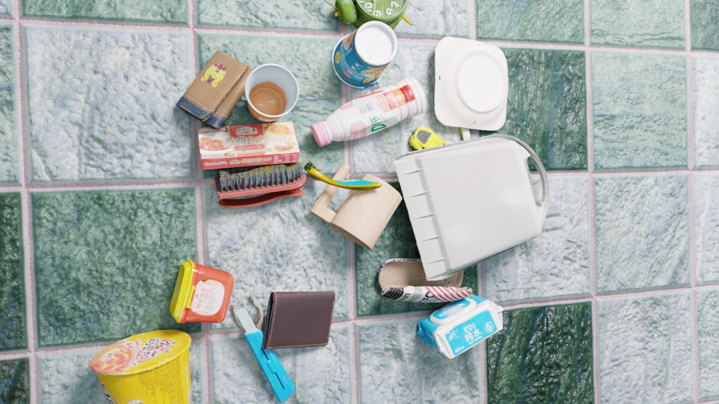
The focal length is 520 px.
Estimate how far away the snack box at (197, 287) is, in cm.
80.5
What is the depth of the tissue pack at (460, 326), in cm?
91.0
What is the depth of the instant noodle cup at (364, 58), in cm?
85.2
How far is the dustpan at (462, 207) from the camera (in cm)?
91.5
